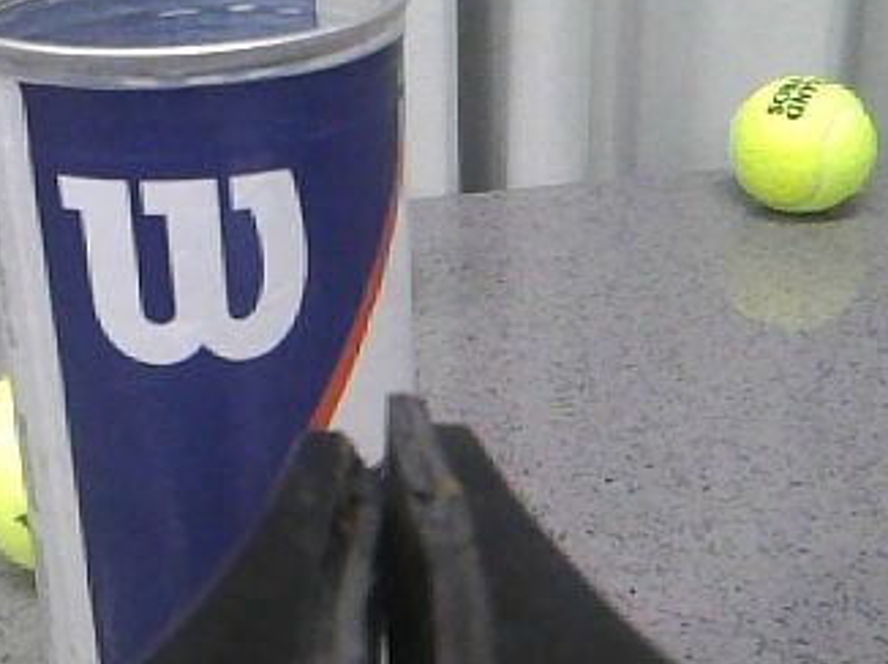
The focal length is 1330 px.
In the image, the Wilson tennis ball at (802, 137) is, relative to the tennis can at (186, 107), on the right.
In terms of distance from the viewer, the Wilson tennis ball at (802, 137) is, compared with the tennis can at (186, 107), farther.
